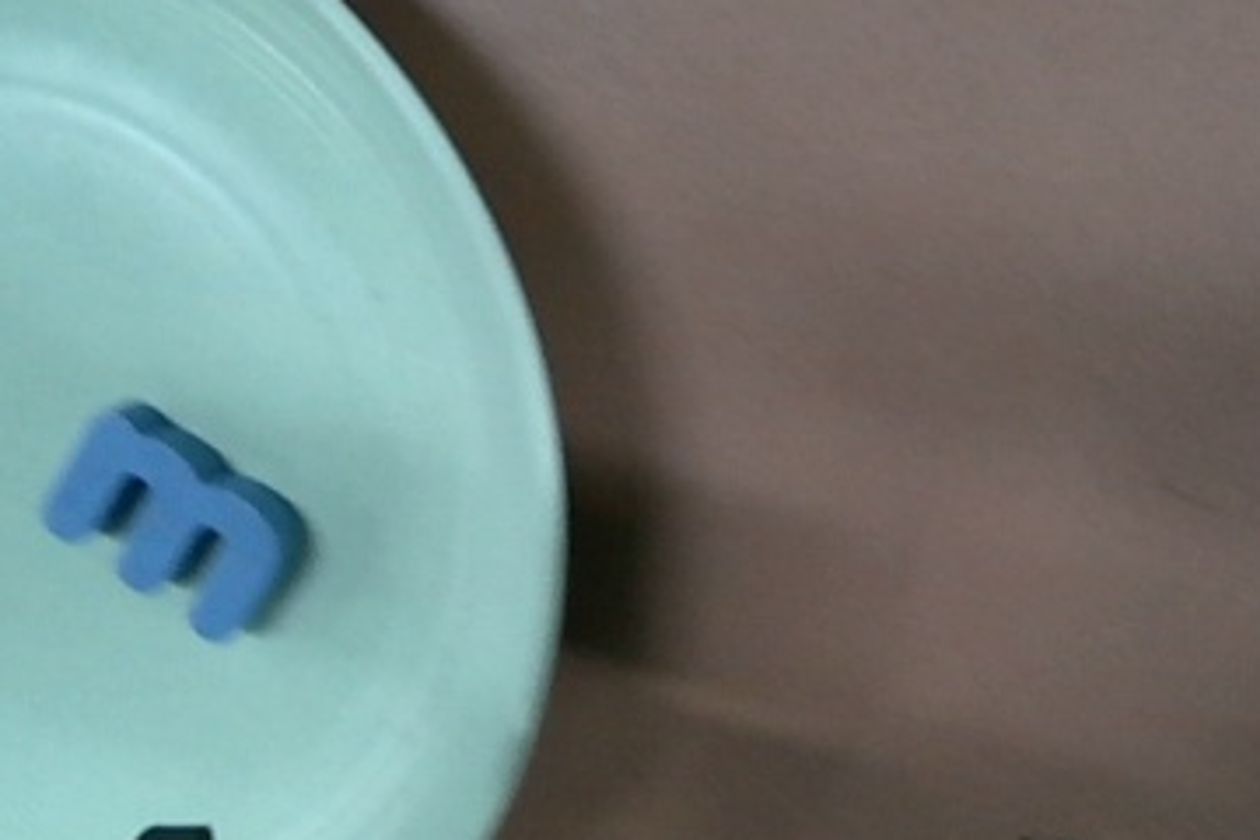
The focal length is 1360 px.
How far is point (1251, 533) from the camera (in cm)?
20.2
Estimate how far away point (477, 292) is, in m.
0.186
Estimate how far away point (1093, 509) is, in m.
0.204
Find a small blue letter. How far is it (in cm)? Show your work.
Pixel: (176, 523)
Opposite edges: (76, 451), (277, 590)
Apparent size = sqrt((277 - 76)^2 + (590 - 451)^2) = 244 px
Real size: about 3.8 cm
Distance = focal length * real size / apparent size = 1360 * 3.8 / 244 = 21.2 cm
